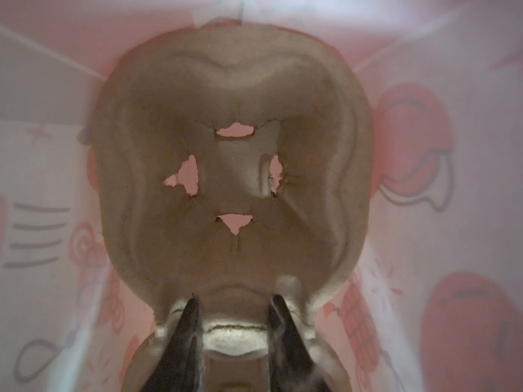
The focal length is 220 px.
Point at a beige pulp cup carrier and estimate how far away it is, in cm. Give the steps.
Pixel: (198, 80)
Opposite edges: (219, 25), (260, 371)
Size in the image = sqrt((260 - 219)^2 + (371 - 25)^2) = 348 px
True size: about 12.5 cm
Depth = focal length * true size / size in the image = 220 * 12.5 / 348 = 7.9 cm
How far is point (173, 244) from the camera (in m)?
0.10
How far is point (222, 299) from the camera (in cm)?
9.1
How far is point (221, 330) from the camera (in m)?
0.09
